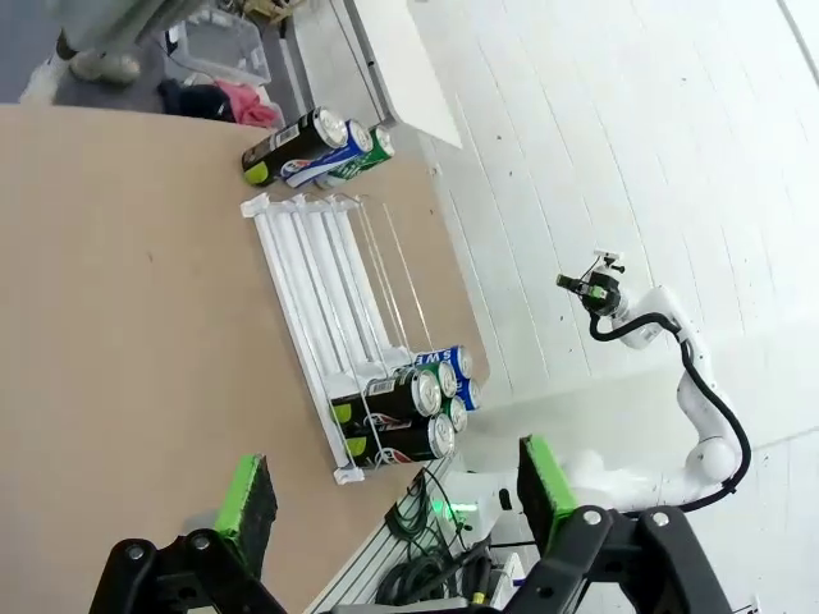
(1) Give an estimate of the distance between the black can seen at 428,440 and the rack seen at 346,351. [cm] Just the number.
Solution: 19.1
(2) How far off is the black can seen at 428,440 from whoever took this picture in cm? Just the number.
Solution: 52.6
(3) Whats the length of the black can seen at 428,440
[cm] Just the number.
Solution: 13.6
